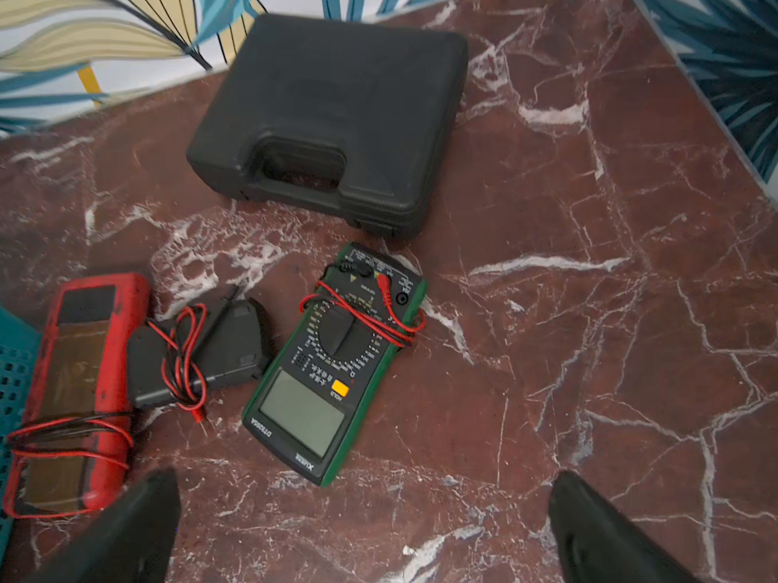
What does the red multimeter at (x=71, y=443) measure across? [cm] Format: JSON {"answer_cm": 8.6}
